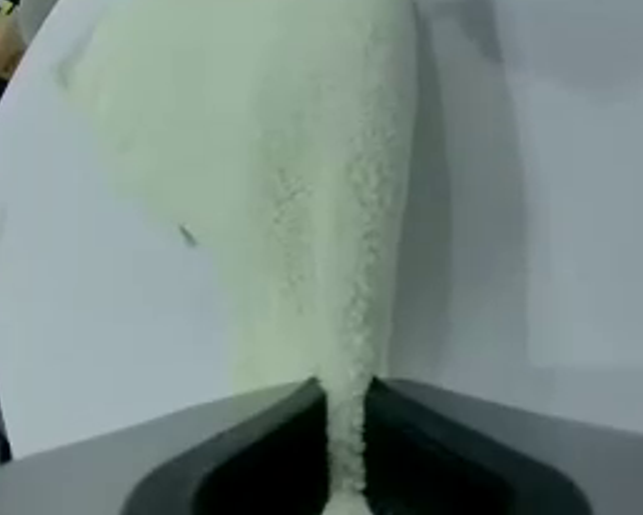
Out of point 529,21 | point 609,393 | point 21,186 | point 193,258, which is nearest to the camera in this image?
point 609,393

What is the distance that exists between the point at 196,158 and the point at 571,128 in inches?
7.53

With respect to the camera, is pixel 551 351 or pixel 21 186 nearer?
pixel 551 351

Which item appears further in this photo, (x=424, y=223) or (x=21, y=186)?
(x=21, y=186)

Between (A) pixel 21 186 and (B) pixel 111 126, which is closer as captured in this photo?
(B) pixel 111 126

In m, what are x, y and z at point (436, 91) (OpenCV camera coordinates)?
(0.054, -0.077, 0.161)

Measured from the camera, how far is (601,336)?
11.8cm

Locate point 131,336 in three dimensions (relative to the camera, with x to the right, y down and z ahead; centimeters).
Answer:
(-12.9, 5.6, 24.4)

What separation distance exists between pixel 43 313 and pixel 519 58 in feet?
1.385

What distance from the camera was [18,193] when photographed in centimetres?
40.8

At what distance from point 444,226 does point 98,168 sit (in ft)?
0.973

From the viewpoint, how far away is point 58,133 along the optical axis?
1.210 feet

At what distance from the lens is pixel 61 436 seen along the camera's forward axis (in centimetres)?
27.9

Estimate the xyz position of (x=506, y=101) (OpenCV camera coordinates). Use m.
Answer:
(0.081, -0.067, 0.144)

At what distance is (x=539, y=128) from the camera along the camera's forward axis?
13.7 cm

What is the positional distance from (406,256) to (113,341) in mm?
215

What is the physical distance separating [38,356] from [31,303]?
0.192 feet

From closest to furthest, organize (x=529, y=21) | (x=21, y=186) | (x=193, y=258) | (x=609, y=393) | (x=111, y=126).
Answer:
(x=609, y=393), (x=529, y=21), (x=193, y=258), (x=111, y=126), (x=21, y=186)

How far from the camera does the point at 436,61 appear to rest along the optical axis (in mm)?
163

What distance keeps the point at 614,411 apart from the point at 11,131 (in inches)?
29.79

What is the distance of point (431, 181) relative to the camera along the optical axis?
158 millimetres

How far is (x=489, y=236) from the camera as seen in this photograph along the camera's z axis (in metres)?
0.143

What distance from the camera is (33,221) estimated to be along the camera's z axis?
1.192 ft
